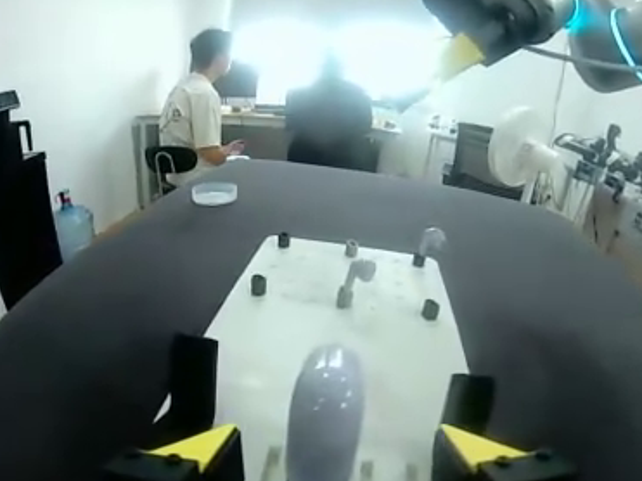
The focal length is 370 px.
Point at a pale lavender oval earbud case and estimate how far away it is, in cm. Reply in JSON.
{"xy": [324, 421], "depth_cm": 10.2}
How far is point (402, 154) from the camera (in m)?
2.520
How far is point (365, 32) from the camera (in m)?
2.106
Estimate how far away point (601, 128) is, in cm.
216.1
